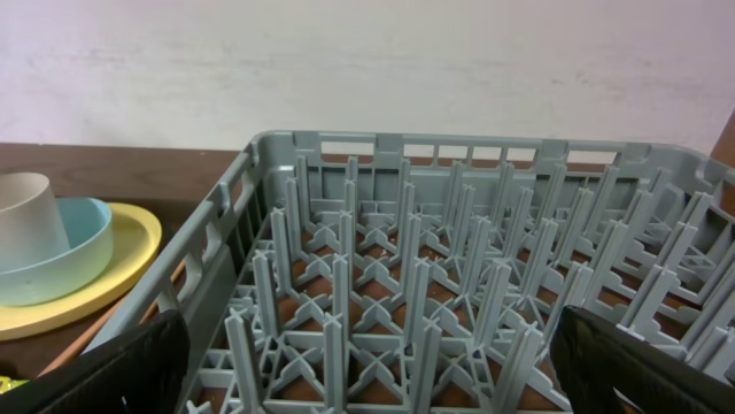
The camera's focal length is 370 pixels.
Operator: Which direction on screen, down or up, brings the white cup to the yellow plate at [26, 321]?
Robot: down
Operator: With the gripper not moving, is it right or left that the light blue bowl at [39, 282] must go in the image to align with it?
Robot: right
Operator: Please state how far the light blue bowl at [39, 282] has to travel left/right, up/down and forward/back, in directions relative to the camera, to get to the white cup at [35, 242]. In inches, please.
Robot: left: 0.2, up: 1.3, forward: 0.0
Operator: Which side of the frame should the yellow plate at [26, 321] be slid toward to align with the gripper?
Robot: right
